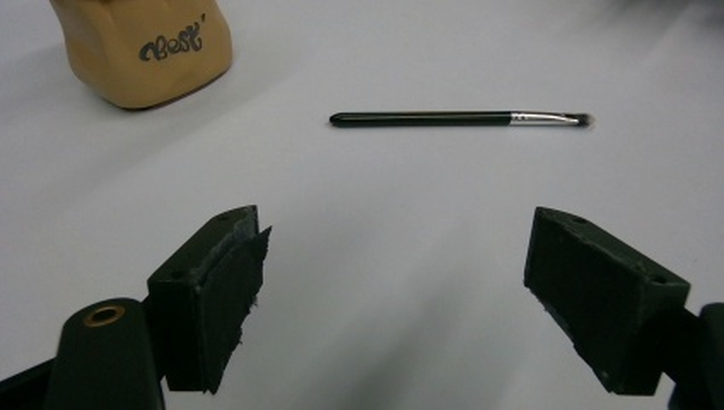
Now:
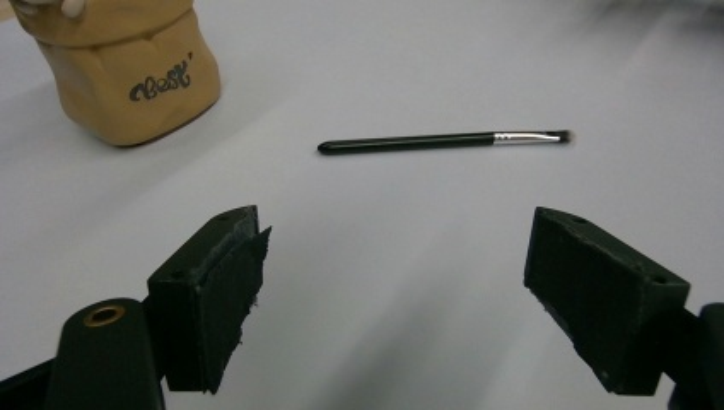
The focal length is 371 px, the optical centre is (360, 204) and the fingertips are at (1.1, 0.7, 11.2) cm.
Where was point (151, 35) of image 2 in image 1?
out of view
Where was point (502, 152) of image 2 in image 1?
[519, 134]
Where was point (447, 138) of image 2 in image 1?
[463, 115]
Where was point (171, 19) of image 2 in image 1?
out of view
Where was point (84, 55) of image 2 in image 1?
[95, 7]
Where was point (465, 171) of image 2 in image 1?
[480, 150]
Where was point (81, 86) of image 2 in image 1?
[89, 40]
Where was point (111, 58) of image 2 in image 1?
[122, 12]
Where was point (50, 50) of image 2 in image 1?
[60, 2]
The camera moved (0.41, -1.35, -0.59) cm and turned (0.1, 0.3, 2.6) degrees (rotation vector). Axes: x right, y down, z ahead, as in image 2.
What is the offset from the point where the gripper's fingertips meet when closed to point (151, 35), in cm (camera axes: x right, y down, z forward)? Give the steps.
In image 1: out of view, so can't triangulate
Estimated depth ≈ 17.5 cm
Right of the camera ≈ -10.0 cm
Down from the camera ≈ -8.1 cm
From the fingertips = (right, down, depth) - fingertips = (-10.0, -8.1, 17.5) - (1.1, 0.7, 11.2) = (-11.1, -8.8, 6.3) cm
Between the fingers? no
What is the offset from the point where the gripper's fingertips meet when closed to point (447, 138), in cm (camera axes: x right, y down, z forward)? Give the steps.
In image 1: (463, 115)
Lens distortion: small
Corrected for the turn = (463, 115) rotated by (-0.1, -0.3, -2.6) degrees = (457, 111)
Shift in y = 111 - 138 = -27 px
Pixels from centre = 111 - 204 = -93 px
Depth = (focal length × move down - pixels from centre × move ahead) / shift = (371 × (-1.35) - (-93) × (-0.59)) / (-27) = (-500.85 - 54.87) / (-27) = -555.72 / (-27) = 20.6 cm
Right of the camera = (x - centre x) × depth / focal length = (447 - 360) × 20.6 / 371 = 4.8 cm
Down from the camera = (y - centre y) × depth / focal length = (138 - 204) × 20.6 / 371 = -3.7 cm
From the fingertips = (right, down, depth) - fingertips = (4.8, -3.7, 20.6) - (1.1, 0.7, 11.2) = (3.7, -4.4, 9.4) cm
Between the fingers? no
